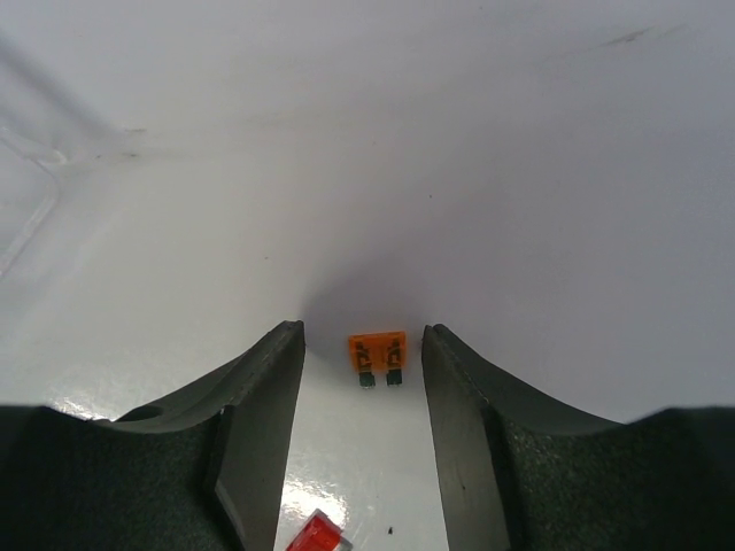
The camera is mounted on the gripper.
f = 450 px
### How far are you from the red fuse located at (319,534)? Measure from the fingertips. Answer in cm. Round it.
8 cm

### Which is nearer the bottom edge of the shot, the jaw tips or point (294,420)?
point (294,420)

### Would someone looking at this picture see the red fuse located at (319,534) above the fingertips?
no

